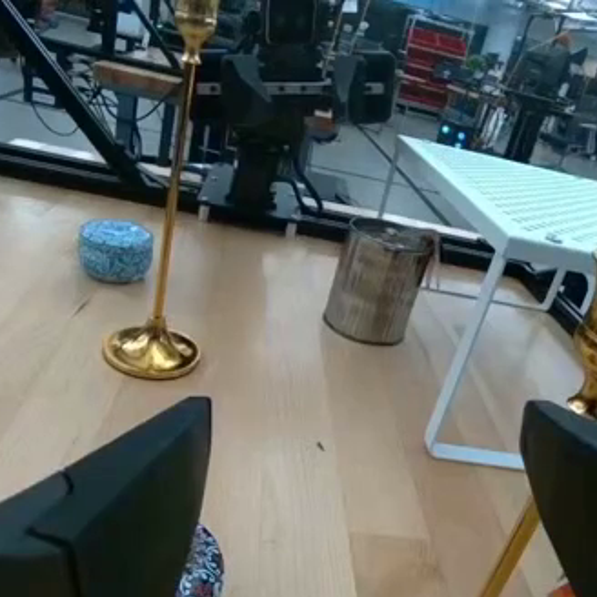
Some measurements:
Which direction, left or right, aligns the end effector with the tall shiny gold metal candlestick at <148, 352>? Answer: left
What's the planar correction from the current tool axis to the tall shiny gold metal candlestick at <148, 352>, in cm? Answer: Go 12.6 cm to the left and 10.2 cm down.
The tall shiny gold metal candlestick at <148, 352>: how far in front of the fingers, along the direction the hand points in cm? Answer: 27.4 cm or so.
